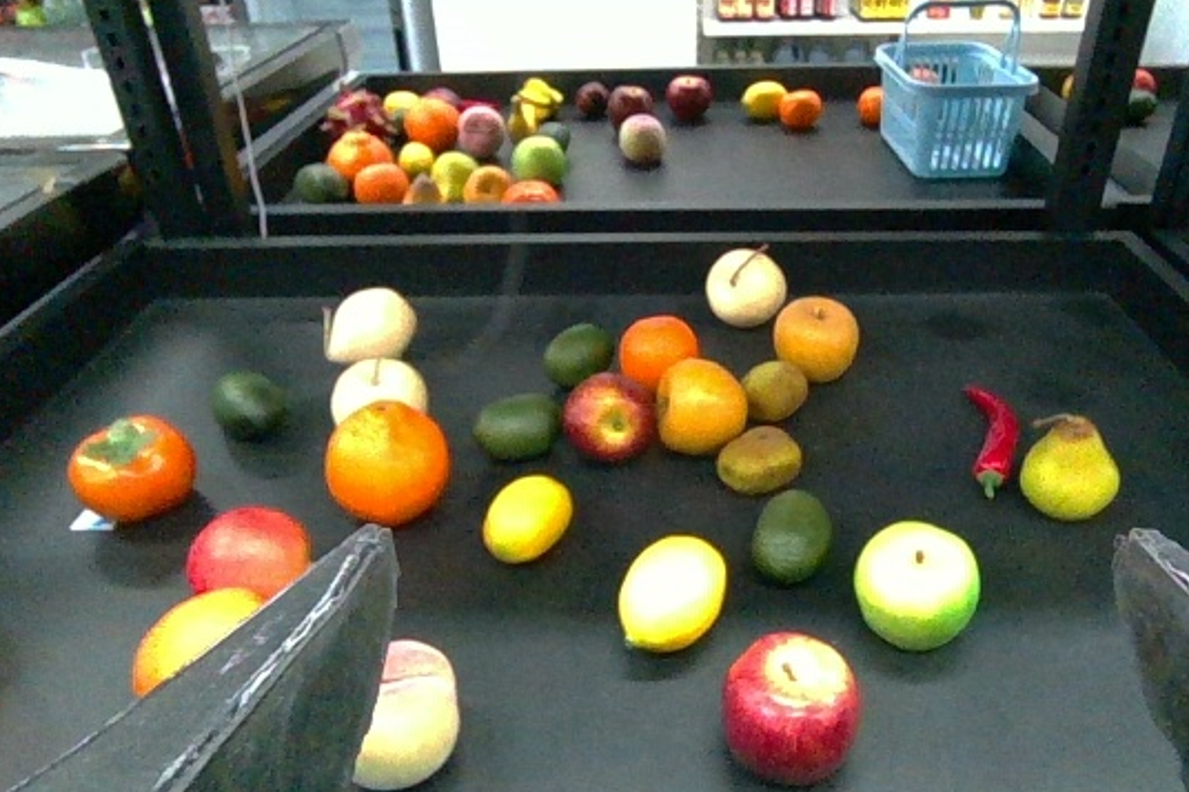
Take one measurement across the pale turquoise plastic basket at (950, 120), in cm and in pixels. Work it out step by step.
Actual size ~ 26.9 cm
Edge pixels: (883, 93), (1036, 84)
Apparent size = sqrt((1036 - 883)**2 + (93 - 84)**2) = 153 px
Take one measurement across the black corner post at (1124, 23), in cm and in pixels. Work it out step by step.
Actual size ~ 6.9 cm
Edge pixels: (1087, 14), (1147, 29)
Apparent size = sqrt((1147 - 1087)**2 + (29 - 14)**2) = 62 px
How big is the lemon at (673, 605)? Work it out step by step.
Actual size ~ 7.7 cm
Edge pixels: (673, 535), (673, 651)
Apparent size = 651 - 535 = 116 px
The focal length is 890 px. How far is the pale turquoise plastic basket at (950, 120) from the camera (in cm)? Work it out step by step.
Depth = focal length * actual size / apparent size = 890 * 26.9 / 153 = 156.5 cm
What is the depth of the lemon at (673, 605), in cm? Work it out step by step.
Depth = focal length * actual size / apparent size = 890 * 7.7 / 116 = 59.1 cm
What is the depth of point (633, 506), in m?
0.732
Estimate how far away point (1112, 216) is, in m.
1.130
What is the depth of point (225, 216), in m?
1.089
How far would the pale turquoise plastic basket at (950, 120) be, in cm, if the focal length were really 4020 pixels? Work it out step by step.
Depth = focal length * actual size / apparent size = 4020 * 26.9 / 153 = 706.8 cm
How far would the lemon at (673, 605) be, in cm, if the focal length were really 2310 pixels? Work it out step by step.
Depth = focal length * actual size / apparent size = 2310 * 7.7 / 116 = 153.3 cm
